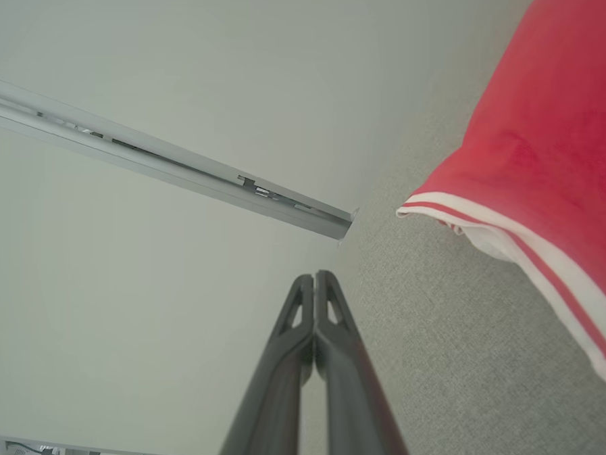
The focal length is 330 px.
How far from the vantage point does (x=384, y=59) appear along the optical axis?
601mm

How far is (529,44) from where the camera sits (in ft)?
0.536

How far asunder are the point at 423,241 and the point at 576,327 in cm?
16.4

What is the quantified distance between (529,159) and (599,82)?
0.109 feet

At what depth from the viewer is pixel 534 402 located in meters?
0.149

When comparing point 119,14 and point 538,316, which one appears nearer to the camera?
point 538,316

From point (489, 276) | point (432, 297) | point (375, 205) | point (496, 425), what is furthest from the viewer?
point (375, 205)

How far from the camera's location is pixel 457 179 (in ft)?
0.552

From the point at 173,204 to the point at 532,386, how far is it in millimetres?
667

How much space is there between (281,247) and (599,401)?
2.133 feet

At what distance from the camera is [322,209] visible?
28.54 inches

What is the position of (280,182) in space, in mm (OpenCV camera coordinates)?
(-47, -90, 686)

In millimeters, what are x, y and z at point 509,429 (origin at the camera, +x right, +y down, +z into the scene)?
(104, 101, 155)

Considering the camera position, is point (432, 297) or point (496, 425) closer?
point (496, 425)

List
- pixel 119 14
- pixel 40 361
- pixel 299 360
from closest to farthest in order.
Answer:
pixel 299 360 → pixel 119 14 → pixel 40 361

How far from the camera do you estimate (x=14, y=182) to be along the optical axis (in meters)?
0.639

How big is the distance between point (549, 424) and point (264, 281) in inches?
26.84

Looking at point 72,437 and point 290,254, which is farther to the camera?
point 72,437

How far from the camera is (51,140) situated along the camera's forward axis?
0.605 m

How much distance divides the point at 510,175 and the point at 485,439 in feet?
0.448

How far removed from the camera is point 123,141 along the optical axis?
0.628 metres

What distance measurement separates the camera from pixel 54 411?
3.018 ft

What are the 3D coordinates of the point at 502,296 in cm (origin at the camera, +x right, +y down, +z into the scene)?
(11.4, 3.9, 18.4)
